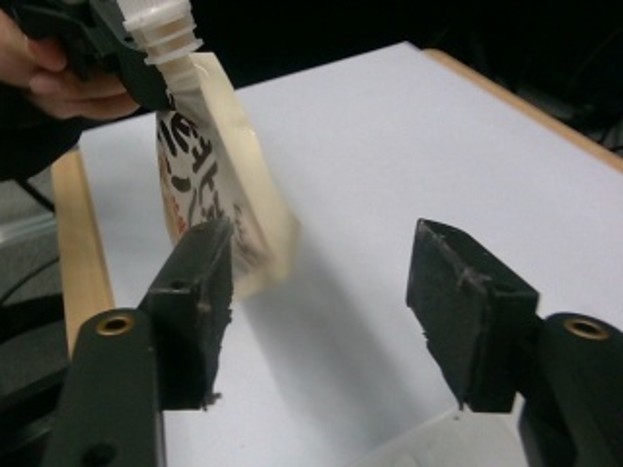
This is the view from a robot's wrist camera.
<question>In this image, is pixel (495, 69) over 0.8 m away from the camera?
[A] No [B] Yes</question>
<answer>B</answer>
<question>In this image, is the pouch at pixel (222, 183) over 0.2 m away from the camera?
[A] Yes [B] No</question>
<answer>B</answer>
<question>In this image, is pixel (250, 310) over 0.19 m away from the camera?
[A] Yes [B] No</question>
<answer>A</answer>
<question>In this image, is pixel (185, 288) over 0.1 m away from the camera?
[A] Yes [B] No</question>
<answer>B</answer>
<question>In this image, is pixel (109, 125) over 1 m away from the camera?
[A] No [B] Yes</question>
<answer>A</answer>
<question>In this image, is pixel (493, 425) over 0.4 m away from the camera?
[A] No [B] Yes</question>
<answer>A</answer>
